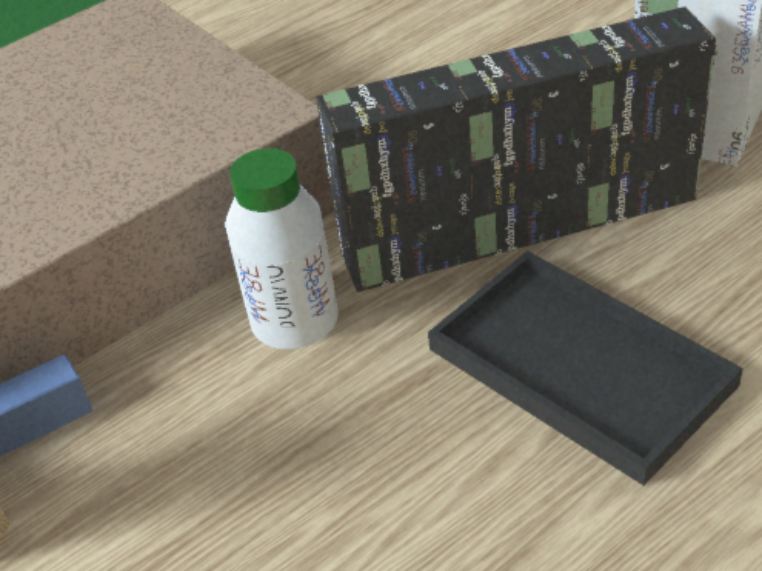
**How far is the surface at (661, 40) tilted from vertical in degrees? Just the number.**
89

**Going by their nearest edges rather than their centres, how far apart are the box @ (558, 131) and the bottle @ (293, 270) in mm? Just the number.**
12

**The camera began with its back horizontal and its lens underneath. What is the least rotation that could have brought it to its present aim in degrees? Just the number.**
47

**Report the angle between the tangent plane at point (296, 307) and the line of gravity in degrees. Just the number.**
0

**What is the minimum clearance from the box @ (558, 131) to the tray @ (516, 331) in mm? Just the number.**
15

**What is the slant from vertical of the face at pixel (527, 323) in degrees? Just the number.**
90

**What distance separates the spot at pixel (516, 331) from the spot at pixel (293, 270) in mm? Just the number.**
113

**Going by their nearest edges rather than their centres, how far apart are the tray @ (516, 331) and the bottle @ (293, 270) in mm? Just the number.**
52

